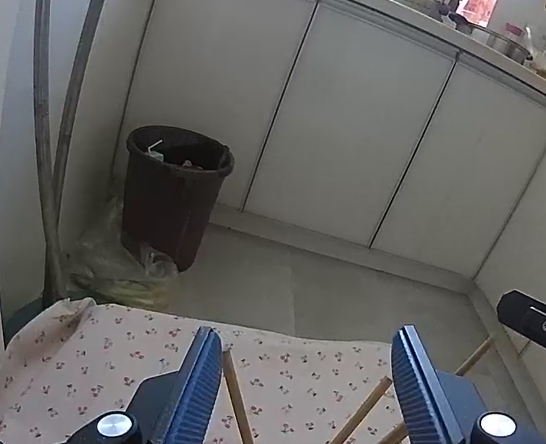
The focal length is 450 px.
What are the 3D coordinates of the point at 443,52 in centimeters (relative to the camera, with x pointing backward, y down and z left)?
(-109.3, -45.4, -44.8)

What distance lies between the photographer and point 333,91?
1151mm

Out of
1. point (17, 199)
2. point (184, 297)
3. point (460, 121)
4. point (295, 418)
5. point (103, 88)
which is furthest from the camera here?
point (460, 121)

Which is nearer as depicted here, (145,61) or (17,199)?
(17,199)

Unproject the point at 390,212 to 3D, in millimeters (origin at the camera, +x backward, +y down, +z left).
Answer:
(-1322, -28, -347)

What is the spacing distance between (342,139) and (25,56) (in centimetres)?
86.7

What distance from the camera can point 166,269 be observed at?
1008 millimetres

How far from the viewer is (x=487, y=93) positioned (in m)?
1.137

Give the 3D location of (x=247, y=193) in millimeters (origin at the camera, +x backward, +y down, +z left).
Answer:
(-1298, -81, 74)

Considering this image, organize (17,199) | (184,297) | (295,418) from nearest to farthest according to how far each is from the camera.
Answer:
(295,418) < (17,199) < (184,297)

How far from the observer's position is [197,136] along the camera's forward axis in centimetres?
116.5

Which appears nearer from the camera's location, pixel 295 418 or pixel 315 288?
pixel 295 418

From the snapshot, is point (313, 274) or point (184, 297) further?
point (313, 274)

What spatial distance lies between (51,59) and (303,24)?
2.174ft

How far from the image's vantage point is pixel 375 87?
114.2 centimetres

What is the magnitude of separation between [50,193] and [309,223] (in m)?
0.908

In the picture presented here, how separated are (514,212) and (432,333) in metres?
0.474

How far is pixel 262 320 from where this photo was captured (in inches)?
42.47

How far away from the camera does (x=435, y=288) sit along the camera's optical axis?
4.817ft

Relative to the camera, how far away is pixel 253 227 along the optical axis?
53.37 inches

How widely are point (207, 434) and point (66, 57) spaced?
24.46 inches

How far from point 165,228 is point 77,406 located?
61.9cm

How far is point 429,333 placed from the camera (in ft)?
4.045
